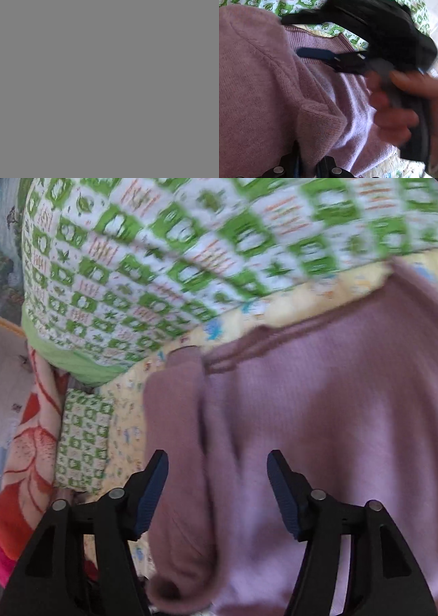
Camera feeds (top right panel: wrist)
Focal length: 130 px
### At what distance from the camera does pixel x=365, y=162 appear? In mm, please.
166 mm

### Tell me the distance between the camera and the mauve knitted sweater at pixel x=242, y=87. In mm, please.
109 mm

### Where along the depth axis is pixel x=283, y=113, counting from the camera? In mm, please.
117 mm

